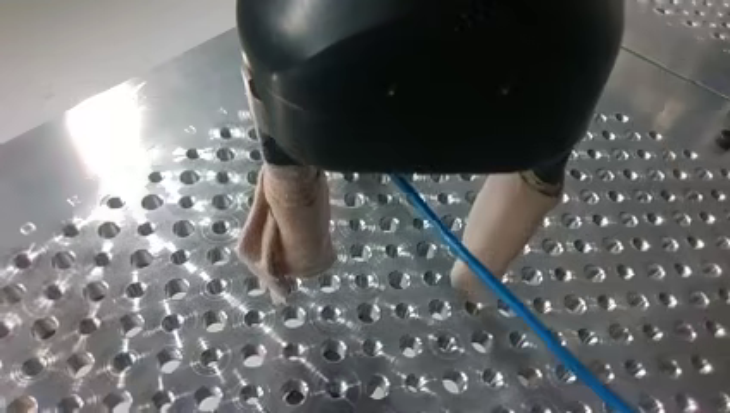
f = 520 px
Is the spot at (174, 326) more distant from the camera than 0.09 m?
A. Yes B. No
A

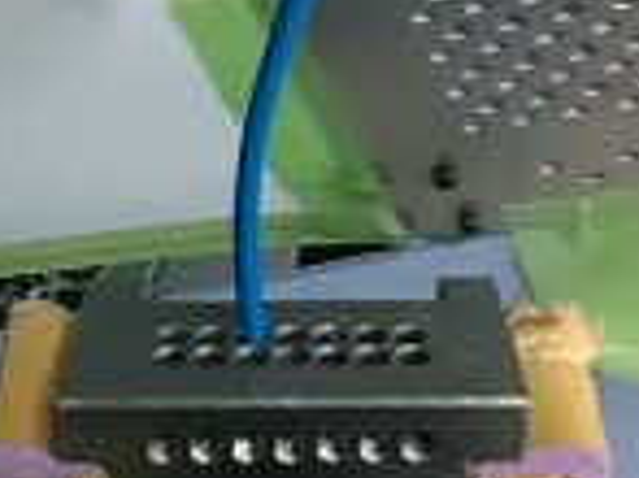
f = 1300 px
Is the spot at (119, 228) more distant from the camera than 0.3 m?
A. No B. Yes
B

